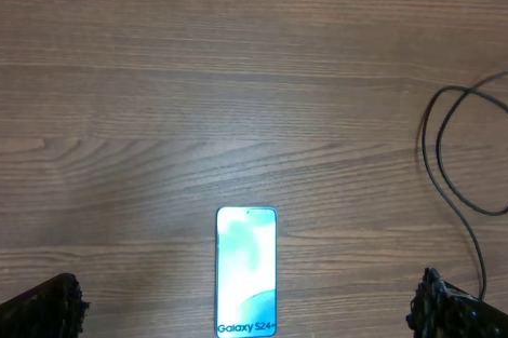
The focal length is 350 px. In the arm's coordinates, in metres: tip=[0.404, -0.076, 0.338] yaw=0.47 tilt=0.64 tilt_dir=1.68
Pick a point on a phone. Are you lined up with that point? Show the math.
Phone: pixel (246, 224)
Where the gripper would land if it went straight down: (181, 235)
Gap right in the picture ≈ 0.080 m
Gap up in the picture ≈ 0.014 m
Picture right, in the arm's axes = (cos(yaw), sin(yaw)) = (cos(0.47), sin(0.47)) = (0.892, 0.453)
Picture up, in the arm's axes = (-sin(yaw), cos(yaw)) = (-0.453, 0.892)
Move = gap right * picture right + gap up * picture up = 0.080 * (0.892, 0.453) + 0.014 * (-0.453, 0.892) = (0.065, 0.049) m
New position = tip + move = (0.404, -0.076) + (0.065, 0.049) = (0.469, -0.027) m
Distance to move = sqrt(0.065^2 + 0.049^2) = 0.081 m
Lined up (within 0.02 m)? 0.081 >= 0.02, so no
